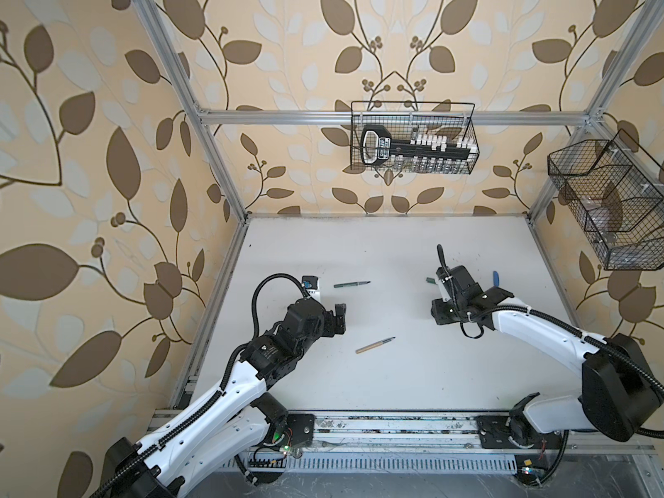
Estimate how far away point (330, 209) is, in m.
1.238
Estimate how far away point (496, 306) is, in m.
0.600
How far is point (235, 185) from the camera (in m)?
1.158
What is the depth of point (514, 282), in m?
1.024
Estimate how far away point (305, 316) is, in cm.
57.2
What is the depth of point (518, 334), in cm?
55.5
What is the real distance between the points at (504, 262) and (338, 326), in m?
0.679
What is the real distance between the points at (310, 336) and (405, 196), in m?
0.737
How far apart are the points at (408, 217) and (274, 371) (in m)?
0.845
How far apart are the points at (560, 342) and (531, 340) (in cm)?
5.0
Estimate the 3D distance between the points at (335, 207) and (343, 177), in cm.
15.2
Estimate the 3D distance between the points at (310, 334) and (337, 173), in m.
0.669
